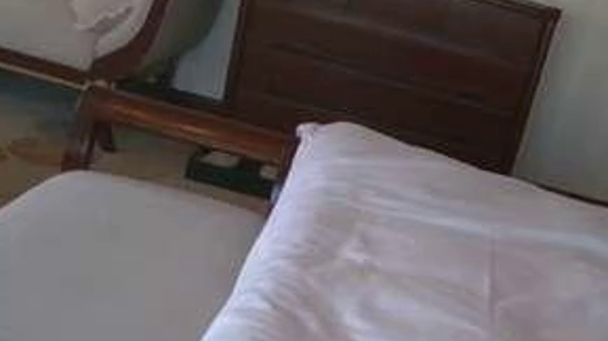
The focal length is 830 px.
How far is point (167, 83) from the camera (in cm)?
357.5
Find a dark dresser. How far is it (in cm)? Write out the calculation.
Position in the image: (419, 53)
Edge pixels: (241, 22), (537, 77)
Span in the image = sqrt((537 - 241)**2 + (77 - 22)**2) = 301 px
True span ~ 112.6 cm
Distance from the camera = focal length * true span / span in the image = 830 * 112.6 / 301 = 310.5 cm
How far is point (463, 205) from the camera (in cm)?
143.0
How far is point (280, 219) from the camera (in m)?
1.287
